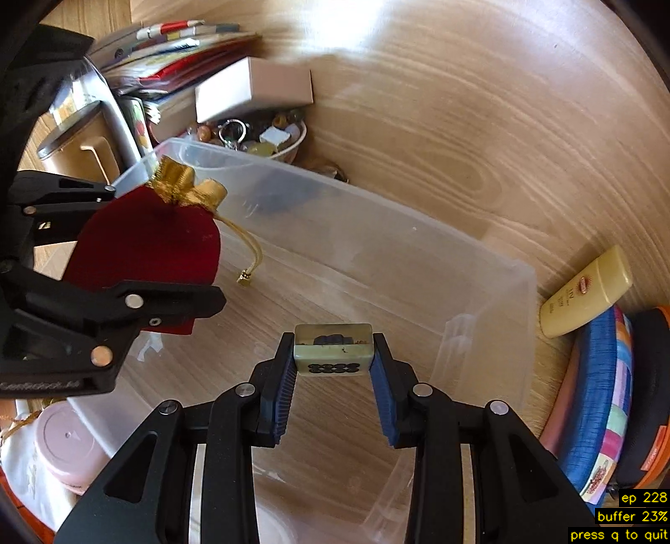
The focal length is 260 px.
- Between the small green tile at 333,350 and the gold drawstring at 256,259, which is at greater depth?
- The gold drawstring sits farther back.
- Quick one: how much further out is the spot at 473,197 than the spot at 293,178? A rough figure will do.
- Around 5 centimetres, I think.
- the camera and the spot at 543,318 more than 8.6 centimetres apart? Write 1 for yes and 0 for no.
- 1
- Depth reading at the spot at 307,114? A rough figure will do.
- It's about 20 centimetres away.
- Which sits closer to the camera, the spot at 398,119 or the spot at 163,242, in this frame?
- The spot at 163,242, it seems.
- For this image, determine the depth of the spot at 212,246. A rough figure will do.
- It's about 11 centimetres away.
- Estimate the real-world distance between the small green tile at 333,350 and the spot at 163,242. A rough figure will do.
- About 9 centimetres apart.
